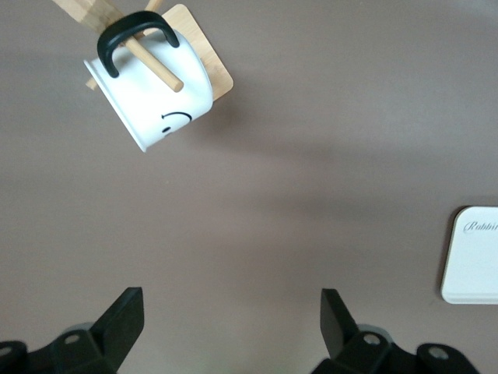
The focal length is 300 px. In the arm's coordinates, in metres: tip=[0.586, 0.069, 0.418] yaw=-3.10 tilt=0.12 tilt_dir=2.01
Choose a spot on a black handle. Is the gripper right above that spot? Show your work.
Black handle: at (132, 23)
Spot straight below the gripper: (235, 180)
Offset right in the picture ≈ -0.070 m
Offset up in the picture ≈ 0.173 m
Picture right, in the arm's axes = (cos(yaw), sin(yaw)) = (cos(-3.10), sin(-3.10)) = (-0.999, -0.042)
Picture up, in the arm's axes = (-sin(yaw), cos(yaw)) = (0.042, -0.999)
Move = offset right × picture right + offset up × picture up = -0.070 × (-0.999, -0.042) + 0.173 × (0.042, -0.999) = (0.077, -0.170) m
Target = tip + move = (0.586, 0.069) + (0.077, -0.170) = (0.663, -0.101) m
Length of the move = √(0.077² + (-0.170)²) = 0.187 m
Lined up (within 0.02 m)? 0.187 ≥ 0.02, so no
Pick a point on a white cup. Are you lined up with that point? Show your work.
White cup: at (152, 111)
Spot straight below the gripper: (235, 180)
Offset right in the picture ≈ -0.069 m
Offset up in the picture ≈ 0.112 m
Picture right, in the arm's axes = (cos(yaw), sin(yaw)) = (cos(-3.10), sin(-3.10)) = (-0.999, -0.042)
Picture up, in the arm's axes = (-sin(yaw), cos(yaw)) = (0.042, -0.999)
Move = offset right × picture right + offset up × picture up = -0.069 × (-0.999, -0.042) + 0.112 × (0.042, -0.999) = (0.074, -0.109) m
Target = tip + move = (0.586, 0.069) + (0.074, -0.109) = (0.660, -0.040) m
Length of the move = √(0.074² + (-0.109)²) = 0.132 m
Lined up (within 0.02 m)? 0.132 ≥ 0.02, so no
